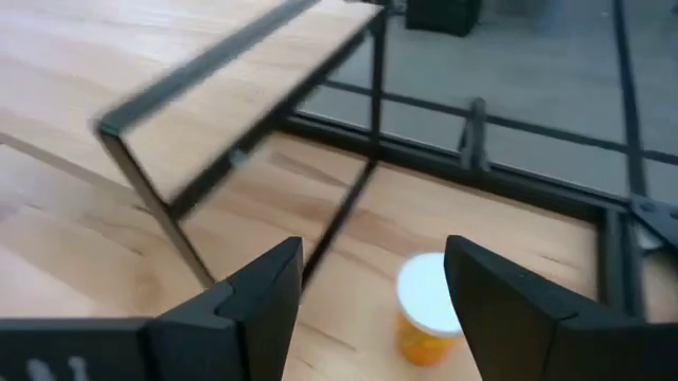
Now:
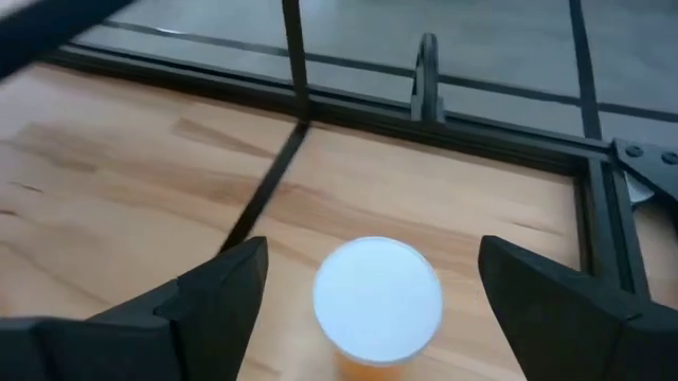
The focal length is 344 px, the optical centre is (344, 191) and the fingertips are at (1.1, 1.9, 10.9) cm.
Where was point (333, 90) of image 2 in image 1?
[399, 138]
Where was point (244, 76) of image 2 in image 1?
[328, 122]
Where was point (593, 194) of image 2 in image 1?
[608, 238]
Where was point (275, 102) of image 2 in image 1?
[351, 143]
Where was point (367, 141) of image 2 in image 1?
[422, 180]
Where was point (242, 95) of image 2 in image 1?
[324, 136]
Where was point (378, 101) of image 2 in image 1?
[435, 149]
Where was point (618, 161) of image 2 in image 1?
[632, 213]
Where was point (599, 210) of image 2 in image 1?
[611, 251]
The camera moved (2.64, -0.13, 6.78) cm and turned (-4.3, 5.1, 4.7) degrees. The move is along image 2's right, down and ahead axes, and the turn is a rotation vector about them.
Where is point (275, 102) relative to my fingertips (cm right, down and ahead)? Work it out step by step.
Match in image 1: (351, 143)
Lens distortion: small
With the camera's turn undone = (351, 143) rotated by (4.3, -5.1, -4.7) degrees = (315, 117)
Shift in x = 315 - 275 = 40 px
Pixels from centre = 315 - 344 = -29 px
Depth = (focal length * move right - pixels from centre * move ahead) / shift = (344 * 2.64 - (-29) * 6.78) / 40 = (908.16 - (-196.62)) / 40 = 1104.78 / 40 = 27.6 cm
Right of the camera = (x - centre x) * depth / focal length = (275 - 344) * 27.6 / 344 = -5.5 cm
Down from the camera = (y - centre y) * depth / focal length = (102 - 191) * 27.6 / 344 = -7.1 cm
Offset = (right, down, depth) - fingertips = (-5.5, -7.1, 27.6) - (1.1, 1.9, 10.9) = (-6.6, -9.0, 16.7) cm
Would closing now pinch that exact spot? no
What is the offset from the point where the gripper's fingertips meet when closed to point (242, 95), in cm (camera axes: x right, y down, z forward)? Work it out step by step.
Match in image 1: (324, 136)
Lens distortion: small
With the camera's turn undone = (324, 136) rotated by (4.3, -5.1, -4.7) degrees = (287, 112)
Shift in x = 287 - 242 = 45 px
Pixels from centre = 287 - 344 = -57 px
Depth = (focal length * move right - pixels from centre * move ahead) / shift = (344 * 2.64 - (-57) * 6.78) / 45 = (908.16 - (-386.46)) / 45 = 1294.62 / 45 = 28.8 cm
Right of the camera = (x - centre x) * depth / focal length = (242 - 344) * 28.8 / 344 = -8.5 cm
Down from the camera = (y - centre y) * depth / focal length = (95 - 191) * 28.8 / 344 = -8.0 cm
Offset = (right, down, depth) - fingertips = (-8.5, -8.0, 28.8) - (1.1, 1.9, 10.9) = (-9.6, -9.9, 17.9) cm
Would closing now pinch that exact spot? no
